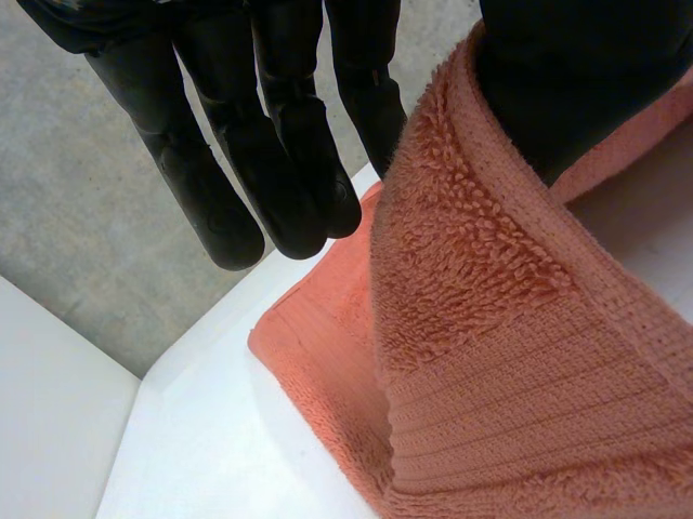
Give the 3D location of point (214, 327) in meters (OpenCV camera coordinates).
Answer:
(-0.176, 0.085, 0.565)

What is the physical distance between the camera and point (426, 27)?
657 millimetres

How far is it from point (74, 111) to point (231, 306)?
0.325 metres

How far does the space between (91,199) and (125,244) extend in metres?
0.074

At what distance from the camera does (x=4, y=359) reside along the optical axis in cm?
45.2

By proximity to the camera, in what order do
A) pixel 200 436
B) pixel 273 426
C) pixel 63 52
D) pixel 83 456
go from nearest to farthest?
pixel 273 426 → pixel 200 436 → pixel 83 456 → pixel 63 52

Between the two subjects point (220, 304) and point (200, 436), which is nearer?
point (200, 436)

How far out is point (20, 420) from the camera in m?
0.409

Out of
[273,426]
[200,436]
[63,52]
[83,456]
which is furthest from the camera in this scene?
[63,52]

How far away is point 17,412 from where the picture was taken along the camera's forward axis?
41.5cm

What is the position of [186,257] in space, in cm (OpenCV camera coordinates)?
(-23.9, -0.8, 63.0)

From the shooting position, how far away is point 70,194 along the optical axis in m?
0.567

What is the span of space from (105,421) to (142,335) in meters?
0.159

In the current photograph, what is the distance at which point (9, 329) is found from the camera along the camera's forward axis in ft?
1.613

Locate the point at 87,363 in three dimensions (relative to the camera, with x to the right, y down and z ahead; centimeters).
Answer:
(-34.5, 13.4, 55.8)

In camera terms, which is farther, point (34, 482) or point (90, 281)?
point (90, 281)

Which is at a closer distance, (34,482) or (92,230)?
(34,482)

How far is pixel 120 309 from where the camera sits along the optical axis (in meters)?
0.618

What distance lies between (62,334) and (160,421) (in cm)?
23.1

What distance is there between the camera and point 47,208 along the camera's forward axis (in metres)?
0.563

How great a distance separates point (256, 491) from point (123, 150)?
50.2cm

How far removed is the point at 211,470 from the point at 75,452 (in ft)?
0.742

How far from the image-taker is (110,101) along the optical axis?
1.829 feet
